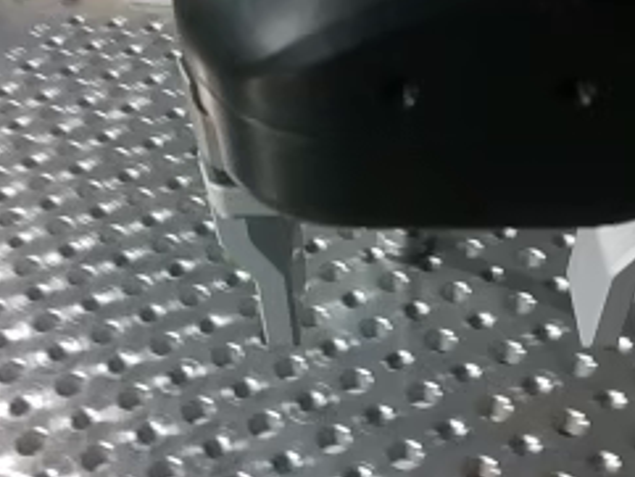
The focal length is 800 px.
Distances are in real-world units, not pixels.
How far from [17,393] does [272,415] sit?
0.249 feet

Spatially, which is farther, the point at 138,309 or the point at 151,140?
the point at 151,140

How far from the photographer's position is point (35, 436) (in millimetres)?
227

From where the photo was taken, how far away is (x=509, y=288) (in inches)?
9.65

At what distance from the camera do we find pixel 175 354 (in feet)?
0.791

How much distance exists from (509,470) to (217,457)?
78 millimetres

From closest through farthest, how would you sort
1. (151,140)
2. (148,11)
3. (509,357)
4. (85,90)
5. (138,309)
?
(509,357) < (138,309) < (151,140) < (85,90) < (148,11)

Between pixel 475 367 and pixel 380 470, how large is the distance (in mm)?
42

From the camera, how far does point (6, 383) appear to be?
0.241m

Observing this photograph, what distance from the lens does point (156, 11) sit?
0.393 metres

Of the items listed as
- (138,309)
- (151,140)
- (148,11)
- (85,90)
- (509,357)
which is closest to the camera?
(509,357)

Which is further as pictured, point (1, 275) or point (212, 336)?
point (1, 275)

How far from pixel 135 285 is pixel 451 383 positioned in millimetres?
110

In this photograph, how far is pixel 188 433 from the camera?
0.726 feet

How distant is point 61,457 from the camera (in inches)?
8.69

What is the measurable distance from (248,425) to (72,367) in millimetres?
59

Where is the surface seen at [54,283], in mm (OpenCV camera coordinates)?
(-85, 15, 268)

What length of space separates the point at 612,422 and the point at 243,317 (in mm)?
113

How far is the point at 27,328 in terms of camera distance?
25.5 cm

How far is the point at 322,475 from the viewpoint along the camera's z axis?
0.207 metres

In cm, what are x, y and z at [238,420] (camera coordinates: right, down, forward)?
(-2.2, 5.1, 22.3)

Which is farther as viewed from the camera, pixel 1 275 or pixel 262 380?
pixel 1 275

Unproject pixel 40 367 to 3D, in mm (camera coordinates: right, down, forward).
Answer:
(-82, 39, 244)
